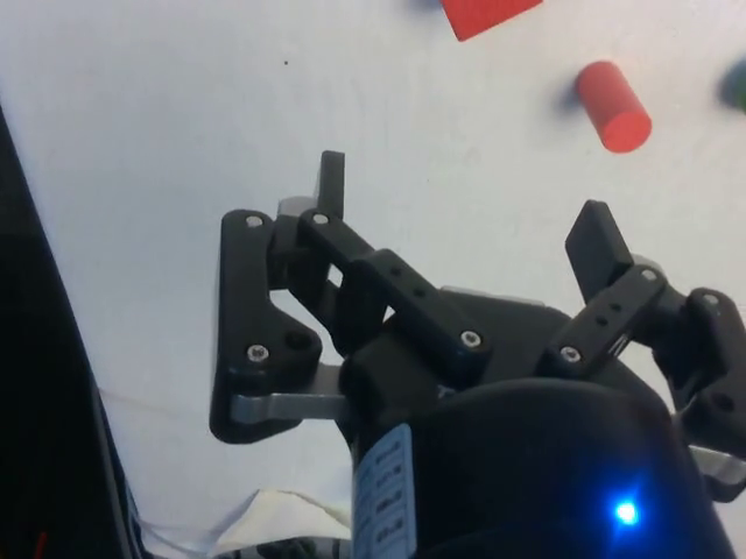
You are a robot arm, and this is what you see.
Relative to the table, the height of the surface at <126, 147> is 0 cm.
